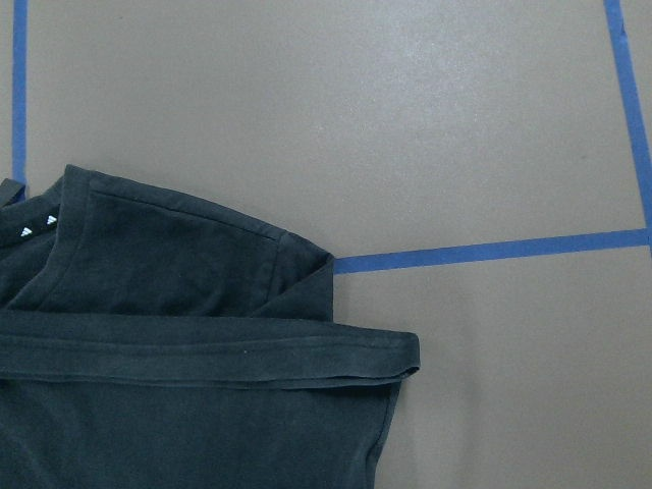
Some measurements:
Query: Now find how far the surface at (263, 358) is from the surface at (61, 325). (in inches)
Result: 5.0
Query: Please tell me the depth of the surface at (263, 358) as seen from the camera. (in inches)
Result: 10.7
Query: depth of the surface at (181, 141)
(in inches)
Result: 12.1
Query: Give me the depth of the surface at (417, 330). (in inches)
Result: 11.0
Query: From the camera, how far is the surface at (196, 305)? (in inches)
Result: 11.3
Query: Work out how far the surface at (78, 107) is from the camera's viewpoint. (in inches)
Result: 12.4
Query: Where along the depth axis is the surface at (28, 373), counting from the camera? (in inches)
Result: 11.3
